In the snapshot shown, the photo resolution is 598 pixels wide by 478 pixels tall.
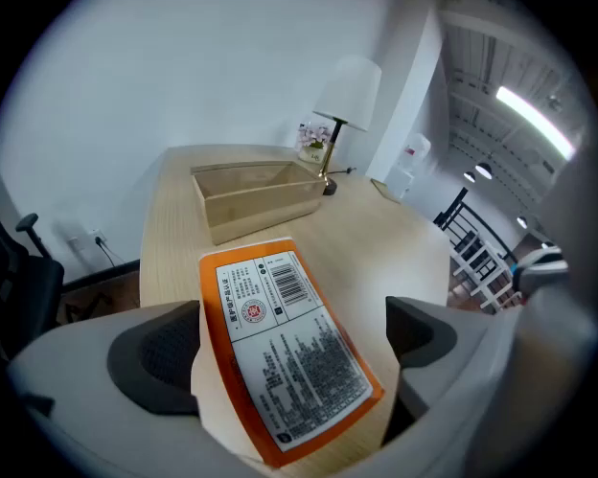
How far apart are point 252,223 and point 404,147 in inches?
84.54

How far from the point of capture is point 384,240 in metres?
0.338

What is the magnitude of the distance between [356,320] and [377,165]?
4.932 ft

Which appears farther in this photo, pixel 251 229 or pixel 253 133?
pixel 253 133

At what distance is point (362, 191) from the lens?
1.923 feet

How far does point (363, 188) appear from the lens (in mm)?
624

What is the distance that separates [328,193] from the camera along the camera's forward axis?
0.434m

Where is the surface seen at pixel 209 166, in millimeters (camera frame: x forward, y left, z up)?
(212, 157, 127)

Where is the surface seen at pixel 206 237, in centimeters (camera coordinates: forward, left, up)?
(20.3, 14.4, 0.3)

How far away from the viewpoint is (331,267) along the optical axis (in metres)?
0.229

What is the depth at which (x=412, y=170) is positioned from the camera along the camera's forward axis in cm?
145.8

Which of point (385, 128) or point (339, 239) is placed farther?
point (385, 128)

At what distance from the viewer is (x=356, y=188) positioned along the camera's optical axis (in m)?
0.584

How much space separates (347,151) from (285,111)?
80.4 cm

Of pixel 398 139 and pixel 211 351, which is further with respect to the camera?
pixel 398 139

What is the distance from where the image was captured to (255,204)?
200 mm

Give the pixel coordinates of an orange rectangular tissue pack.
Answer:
(277, 316)

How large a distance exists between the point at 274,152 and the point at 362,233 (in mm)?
608
